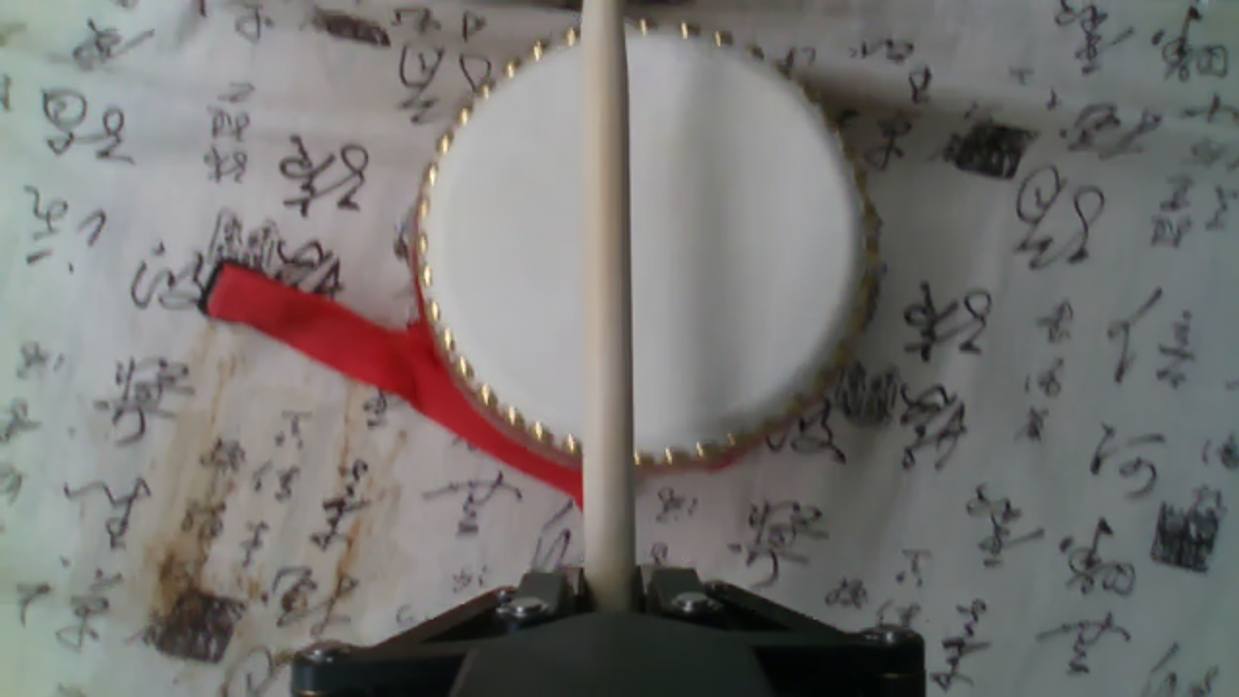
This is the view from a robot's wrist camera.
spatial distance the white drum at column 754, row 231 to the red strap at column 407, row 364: 18.0 centimetres
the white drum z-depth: 30.1 centimetres
